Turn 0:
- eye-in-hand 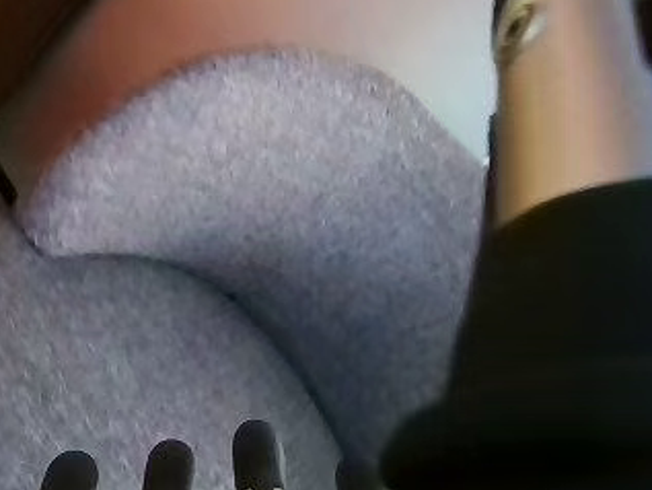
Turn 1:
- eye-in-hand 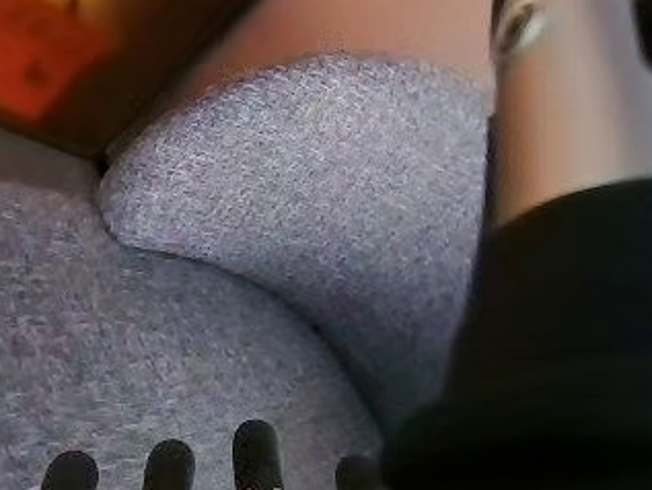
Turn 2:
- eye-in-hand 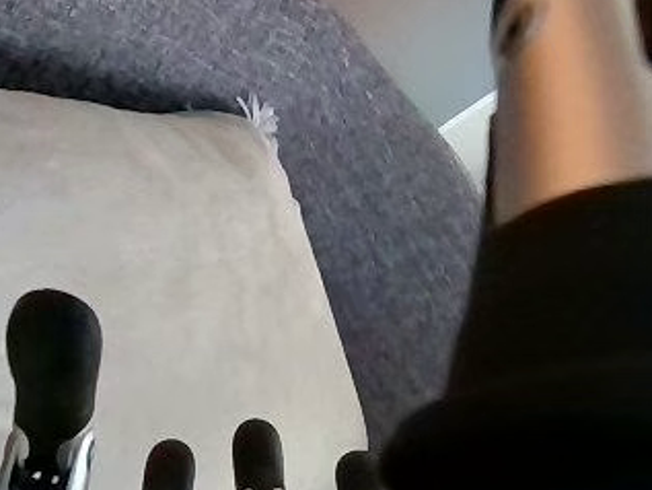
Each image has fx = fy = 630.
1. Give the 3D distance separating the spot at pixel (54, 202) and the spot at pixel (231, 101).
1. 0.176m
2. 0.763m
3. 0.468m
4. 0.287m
4. 0.287m
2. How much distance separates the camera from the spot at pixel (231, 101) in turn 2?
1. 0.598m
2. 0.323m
1. 0.598m
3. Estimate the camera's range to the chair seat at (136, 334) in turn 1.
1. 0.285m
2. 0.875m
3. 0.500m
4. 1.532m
3. 0.500m
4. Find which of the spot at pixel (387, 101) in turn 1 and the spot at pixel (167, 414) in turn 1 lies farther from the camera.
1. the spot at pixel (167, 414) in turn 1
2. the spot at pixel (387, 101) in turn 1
2. the spot at pixel (387, 101) in turn 1
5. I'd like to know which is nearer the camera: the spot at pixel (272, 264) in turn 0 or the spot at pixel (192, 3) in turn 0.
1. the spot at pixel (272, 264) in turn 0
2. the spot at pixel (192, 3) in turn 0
1. the spot at pixel (272, 264) in turn 0
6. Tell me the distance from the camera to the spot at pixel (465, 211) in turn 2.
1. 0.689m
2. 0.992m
1. 0.689m
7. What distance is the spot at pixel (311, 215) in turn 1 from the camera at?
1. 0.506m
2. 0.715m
2. 0.715m
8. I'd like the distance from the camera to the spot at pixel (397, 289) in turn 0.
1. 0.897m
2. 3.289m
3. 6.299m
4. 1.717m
1. 0.897m
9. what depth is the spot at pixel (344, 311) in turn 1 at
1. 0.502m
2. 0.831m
2. 0.831m
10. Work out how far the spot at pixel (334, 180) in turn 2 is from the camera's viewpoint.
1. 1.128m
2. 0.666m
2. 0.666m
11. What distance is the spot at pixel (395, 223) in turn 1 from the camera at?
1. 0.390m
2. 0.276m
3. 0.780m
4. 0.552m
3. 0.780m
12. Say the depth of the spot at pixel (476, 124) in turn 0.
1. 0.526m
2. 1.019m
2. 1.019m
